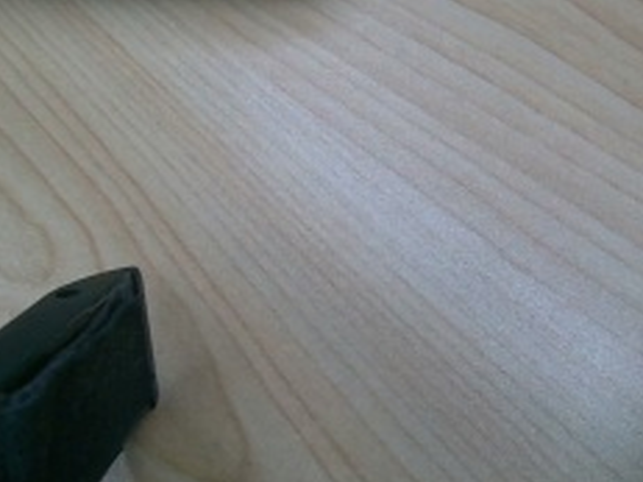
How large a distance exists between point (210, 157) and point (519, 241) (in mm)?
61

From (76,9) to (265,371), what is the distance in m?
0.10

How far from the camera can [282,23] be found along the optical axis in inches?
5.32

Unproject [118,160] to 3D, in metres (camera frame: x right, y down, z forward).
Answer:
(-0.039, -0.016, 0.122)

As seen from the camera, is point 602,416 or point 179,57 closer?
point 602,416

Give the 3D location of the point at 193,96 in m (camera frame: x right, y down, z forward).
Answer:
(-0.026, -0.030, 0.127)

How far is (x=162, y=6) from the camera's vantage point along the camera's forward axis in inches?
5.53

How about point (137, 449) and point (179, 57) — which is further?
point (179, 57)

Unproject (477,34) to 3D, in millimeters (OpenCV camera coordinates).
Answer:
(34, -45, 129)

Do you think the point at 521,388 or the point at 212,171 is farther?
the point at 212,171

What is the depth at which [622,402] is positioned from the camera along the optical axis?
0.09 metres

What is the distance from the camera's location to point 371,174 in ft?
0.38

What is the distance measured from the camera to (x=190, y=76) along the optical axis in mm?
130

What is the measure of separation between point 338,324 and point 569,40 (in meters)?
0.08

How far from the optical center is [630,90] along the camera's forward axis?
118 mm

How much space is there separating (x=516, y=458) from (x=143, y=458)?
5.7 centimetres

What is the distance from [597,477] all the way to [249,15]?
0.12 m

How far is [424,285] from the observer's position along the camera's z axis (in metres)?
0.10

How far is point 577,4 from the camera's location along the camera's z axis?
130mm

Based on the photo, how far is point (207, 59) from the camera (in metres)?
0.13

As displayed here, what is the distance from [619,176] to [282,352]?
0.07 metres
